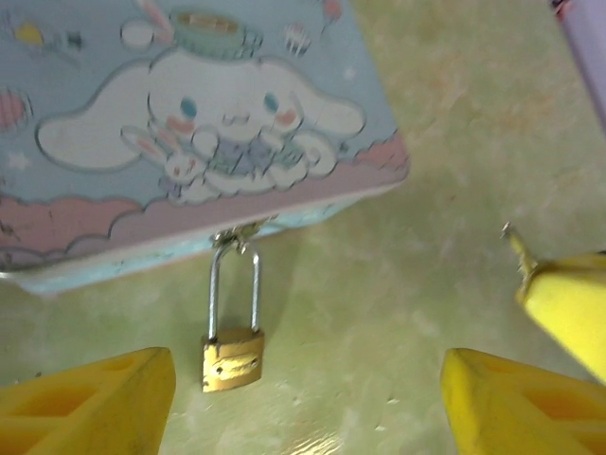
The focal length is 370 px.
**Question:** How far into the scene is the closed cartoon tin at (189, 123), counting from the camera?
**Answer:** 13.5 centimetres

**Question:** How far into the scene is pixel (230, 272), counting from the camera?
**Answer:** 20.4 centimetres

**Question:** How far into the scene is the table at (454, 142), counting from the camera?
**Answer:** 33.2 centimetres

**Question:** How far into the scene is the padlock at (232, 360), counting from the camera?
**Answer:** 17.3 centimetres

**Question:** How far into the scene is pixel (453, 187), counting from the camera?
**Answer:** 31.3 centimetres

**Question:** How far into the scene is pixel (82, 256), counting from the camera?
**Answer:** 10.7 centimetres

